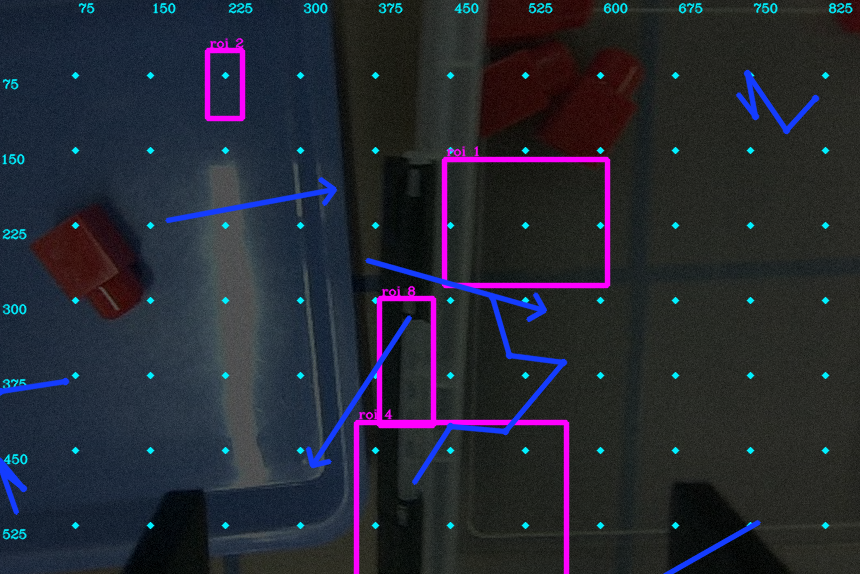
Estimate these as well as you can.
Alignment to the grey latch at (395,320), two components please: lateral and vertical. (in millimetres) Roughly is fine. left: 6 mm; up: 12 mm
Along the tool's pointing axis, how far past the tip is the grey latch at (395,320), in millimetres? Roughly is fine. 113 mm
